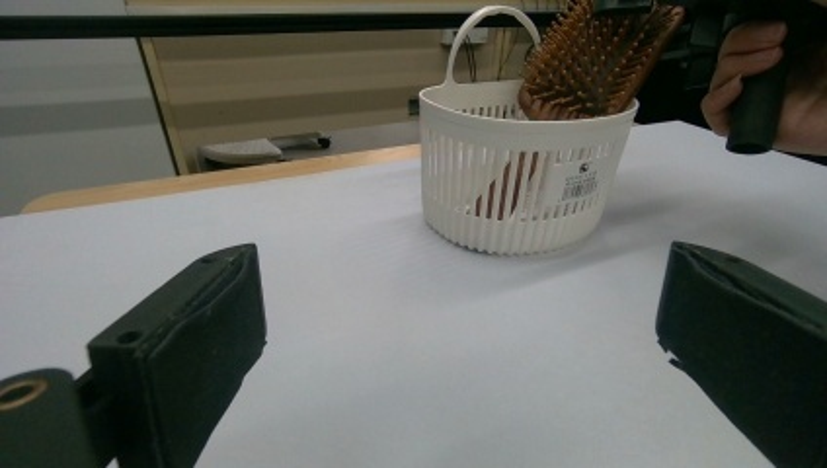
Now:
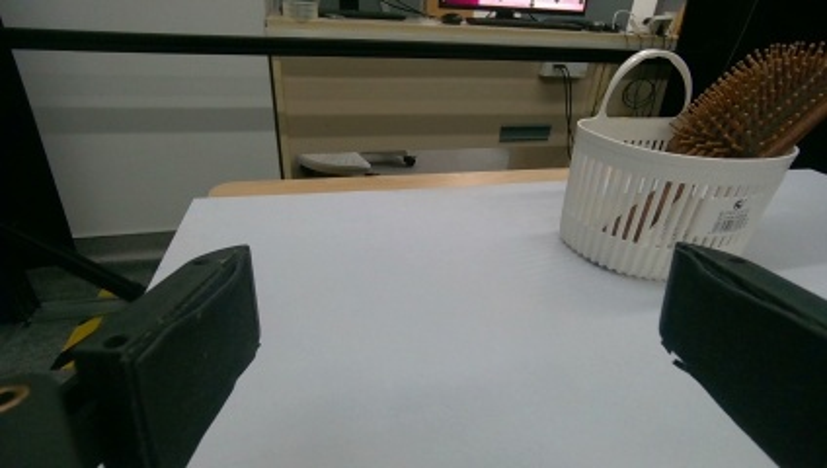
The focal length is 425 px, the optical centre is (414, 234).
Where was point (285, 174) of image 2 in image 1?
[180, 170]
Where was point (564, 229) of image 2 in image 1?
[426, 210]
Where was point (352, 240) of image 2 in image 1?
[185, 250]
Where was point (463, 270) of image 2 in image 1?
[310, 270]
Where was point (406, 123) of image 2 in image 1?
[309, 104]
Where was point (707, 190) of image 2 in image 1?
[549, 156]
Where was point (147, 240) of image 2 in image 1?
hidden
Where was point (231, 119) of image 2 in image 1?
[103, 115]
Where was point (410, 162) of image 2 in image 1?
[325, 144]
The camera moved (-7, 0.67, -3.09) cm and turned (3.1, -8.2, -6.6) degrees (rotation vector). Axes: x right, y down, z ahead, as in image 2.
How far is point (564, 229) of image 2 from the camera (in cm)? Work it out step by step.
In image 1: (426, 210)
Lens distortion: small
Without the rotation = (426, 210) rotated by (-3.1, 8.2, 6.6) degrees = (489, 238)
Disparity in x = 489 − 564 = -75 px
Pixels from centre = 489 − 414 = 75 px
Depth = (focal length × move right − pixels from centre × move ahead) / disparity = (425 × (-7) − 75 × (-3.09)) / (-75) = (-2975 − (-231.75)) / (-75) = -2743.25 / (-75) = 36.6 cm
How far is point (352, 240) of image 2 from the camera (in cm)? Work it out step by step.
In image 1: (185, 250)
Lens distortion: small
Without the rotation = (185, 250) rotated by (-3.1, 8.2, 6.6) degrees = (256, 250)
Disparity in x = 256 − 352 = -96 px
Pixels from centre = 256 − 414 = -158 px
Depth = (focal length × move right − pixels from centre × move ahead) / disparity = (425 × (-7) − (-158) × (-3.09)) / (-96) = (-2975 − 488.22) / (-96) = -3463.22 / (-96) = 36.1 cm
